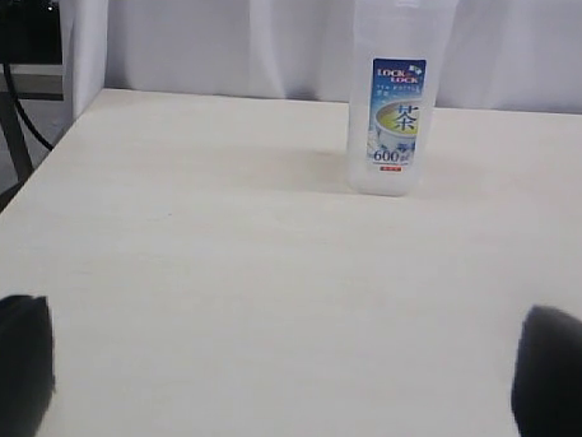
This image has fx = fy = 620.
How far back from pixel (149, 312) is pixel (536, 209) along the optical axis? (in millimeters) -> 112
How far back from pixel (245, 426) is pixel (59, 185) along the optical axis? (in millimeters) -> 194
Tell me the distance between pixel (536, 209) and pixel (59, 185). (in millimeters) -> 393
So how far away from us is pixel (418, 330) in this picture? (in millimeters) -> 391
If I'm looking through this camera, how far away is pixel (79, 320)? (in millimeters) -> 392
Distance, pixel (245, 426) to pixel (79, 320)? (in millimeters) -> 132
Camera distance of pixel (347, 343)? (in millimeters) -> 381
